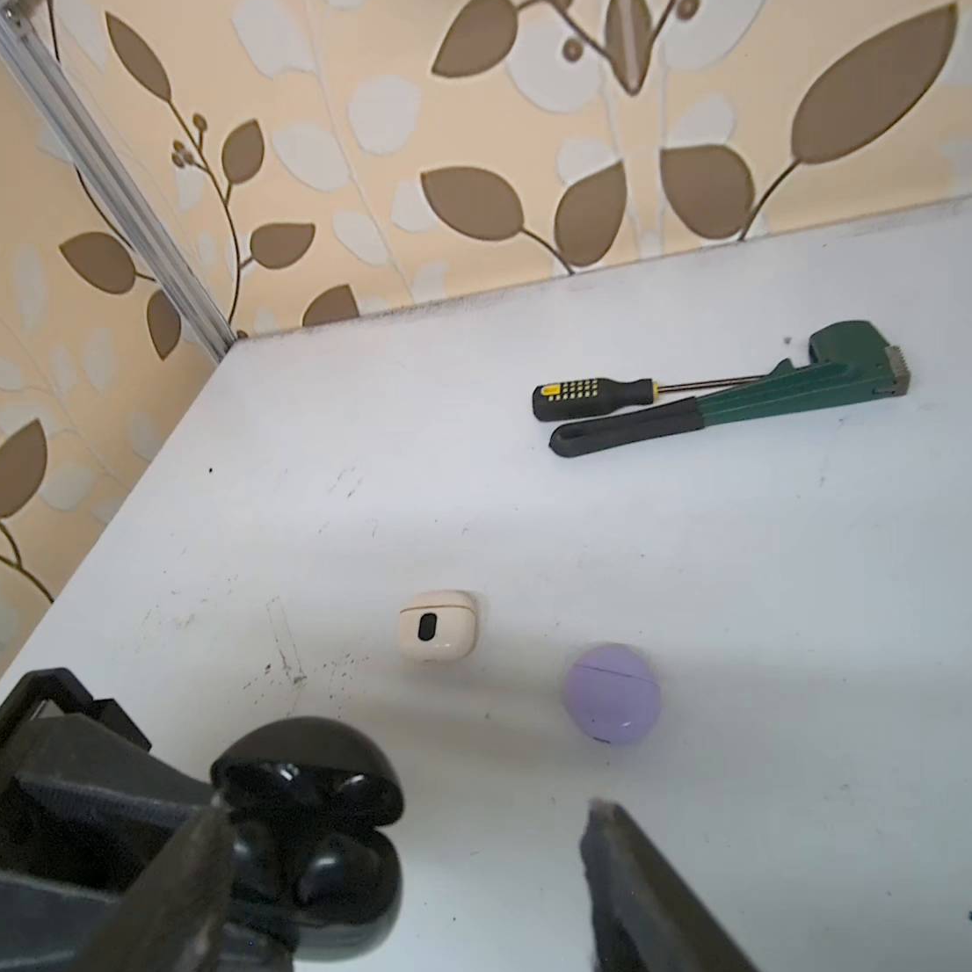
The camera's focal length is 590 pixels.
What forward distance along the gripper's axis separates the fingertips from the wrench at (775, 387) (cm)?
33 cm
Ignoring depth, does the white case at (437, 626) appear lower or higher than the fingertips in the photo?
higher
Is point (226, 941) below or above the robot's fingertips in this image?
below
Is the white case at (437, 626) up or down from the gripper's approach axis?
down
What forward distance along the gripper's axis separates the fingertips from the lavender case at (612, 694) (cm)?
17 cm
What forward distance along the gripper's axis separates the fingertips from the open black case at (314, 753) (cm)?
4 cm
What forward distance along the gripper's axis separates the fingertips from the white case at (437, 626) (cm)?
24 cm
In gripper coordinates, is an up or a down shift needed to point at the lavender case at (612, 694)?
down
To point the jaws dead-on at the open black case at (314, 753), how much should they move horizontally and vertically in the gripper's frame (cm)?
left 2 cm; down 3 cm
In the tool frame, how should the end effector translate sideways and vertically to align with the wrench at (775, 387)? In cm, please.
right 25 cm; down 3 cm
